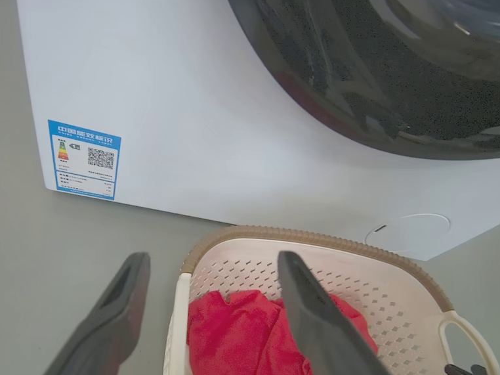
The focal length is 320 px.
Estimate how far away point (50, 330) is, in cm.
34.6
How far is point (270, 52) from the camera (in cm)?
24.6
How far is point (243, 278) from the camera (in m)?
0.381
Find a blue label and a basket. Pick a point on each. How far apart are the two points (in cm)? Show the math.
Blue label: at (84, 148), depth ~ 35.9 cm
Basket: at (378, 281), depth ~ 38.3 cm
Gap in the image plane ~ 37.5 cm
Depth gap = 38.3 - 35.9 = 2.4 cm
Straight-line distance = sqrt(gap in the image plane**2 + depth gap**2) = sqrt(37.5**2 + 2.4**2) = 37.6 cm
